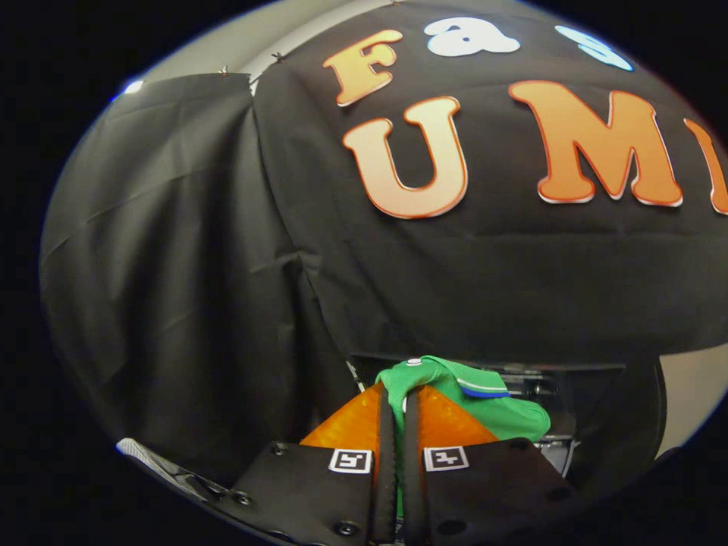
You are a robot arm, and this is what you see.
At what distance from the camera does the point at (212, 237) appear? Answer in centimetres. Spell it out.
Fifty-seven centimetres.
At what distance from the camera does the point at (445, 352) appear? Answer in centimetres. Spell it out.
Seventy centimetres.
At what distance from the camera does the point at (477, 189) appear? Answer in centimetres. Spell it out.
Forty-four centimetres.
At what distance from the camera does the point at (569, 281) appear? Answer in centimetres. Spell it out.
Thirty-nine centimetres.
